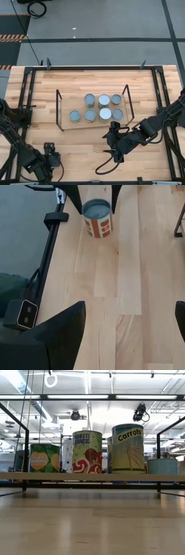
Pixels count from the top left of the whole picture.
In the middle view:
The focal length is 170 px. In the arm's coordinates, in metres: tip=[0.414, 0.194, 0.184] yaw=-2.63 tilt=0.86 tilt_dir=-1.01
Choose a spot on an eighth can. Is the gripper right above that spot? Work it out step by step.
Eighth can: pixel (96, 216)
Spot straight below the gripper: (131, 344)
Offset right in the picture ≈ -0.063 m
Offset up in the picture ≈ 0.245 m
Picture right, in the arm's axes = (cos(yaw), sin(yaw)) = (cos(-2.63), sin(-2.63)) = (-0.872, -0.490)
Picture up, in the arm's axes = (-sin(yaw), cos(yaw)) = (0.490, -0.872)
Move = offset right × picture right + offset up × picture up = -0.063 × (-0.872, -0.490) + 0.245 × (0.490, -0.872) = (0.175, -0.183) m
Target = tip + move = (0.414, 0.194) + (0.175, -0.183) = (0.589, 0.011) m
Distance to move = √(0.175² + (-0.183)²) = 0.253 m
Lined up (within 0.02 m)? 0.253 ≥ 0.02, so no
